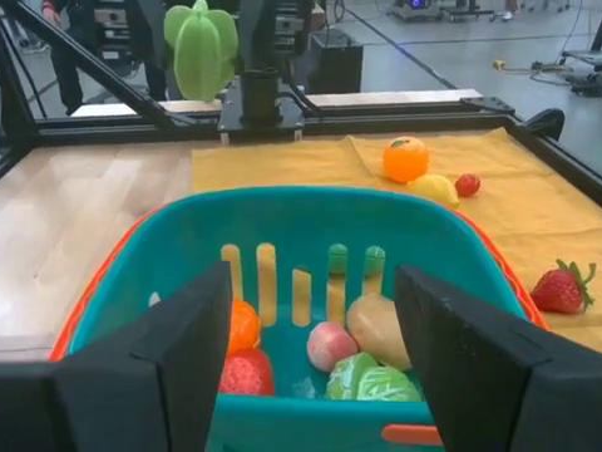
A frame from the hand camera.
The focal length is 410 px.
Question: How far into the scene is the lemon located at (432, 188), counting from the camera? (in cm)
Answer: Approx. 43 cm.

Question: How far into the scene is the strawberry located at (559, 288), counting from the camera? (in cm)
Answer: Approx. 33 cm.

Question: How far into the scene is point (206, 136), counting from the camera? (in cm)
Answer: Approx. 59 cm.

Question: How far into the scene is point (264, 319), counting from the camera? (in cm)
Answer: Approx. 31 cm.

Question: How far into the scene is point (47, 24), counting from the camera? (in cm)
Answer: Approx. 50 cm.

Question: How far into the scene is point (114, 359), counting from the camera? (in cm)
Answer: Approx. 6 cm.

